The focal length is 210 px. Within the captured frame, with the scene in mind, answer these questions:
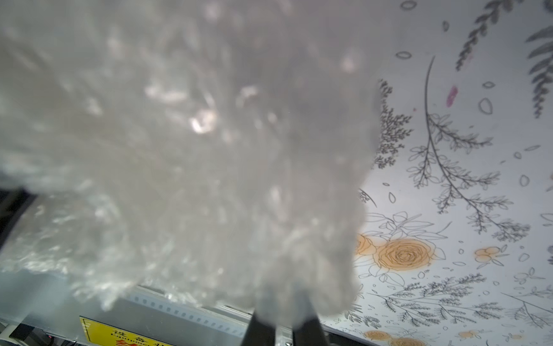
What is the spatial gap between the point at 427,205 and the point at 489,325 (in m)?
0.181

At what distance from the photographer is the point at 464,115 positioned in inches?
3.66

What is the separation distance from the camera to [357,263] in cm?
17.3

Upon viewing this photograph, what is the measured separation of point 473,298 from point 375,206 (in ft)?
0.463

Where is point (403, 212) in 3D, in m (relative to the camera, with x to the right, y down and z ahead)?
(0.079, 0.023, 0.132)

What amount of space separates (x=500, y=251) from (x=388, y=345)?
196 mm

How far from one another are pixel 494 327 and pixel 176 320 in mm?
379

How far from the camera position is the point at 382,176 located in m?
0.119

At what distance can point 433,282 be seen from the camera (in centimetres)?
17.4

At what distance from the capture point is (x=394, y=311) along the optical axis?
212mm

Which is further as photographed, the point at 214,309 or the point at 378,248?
the point at 214,309

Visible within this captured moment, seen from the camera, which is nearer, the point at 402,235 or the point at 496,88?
the point at 496,88

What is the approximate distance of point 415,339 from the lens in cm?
24.5

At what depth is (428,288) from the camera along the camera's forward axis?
0.590ft

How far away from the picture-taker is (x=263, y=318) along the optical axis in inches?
2.81

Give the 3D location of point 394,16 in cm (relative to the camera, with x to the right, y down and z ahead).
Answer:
(4.3, -5.3, 7.6)

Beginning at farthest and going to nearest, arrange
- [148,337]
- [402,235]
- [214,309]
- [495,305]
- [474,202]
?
[148,337] → [214,309] → [495,305] → [402,235] → [474,202]

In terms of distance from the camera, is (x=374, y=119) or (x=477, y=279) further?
(x=477, y=279)

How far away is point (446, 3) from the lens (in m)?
0.072

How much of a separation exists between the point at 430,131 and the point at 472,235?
86 mm

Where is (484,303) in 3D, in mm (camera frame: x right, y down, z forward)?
(179, 105, 182)

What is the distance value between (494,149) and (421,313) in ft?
0.581

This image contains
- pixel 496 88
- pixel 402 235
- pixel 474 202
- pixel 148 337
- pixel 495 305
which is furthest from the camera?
pixel 148 337
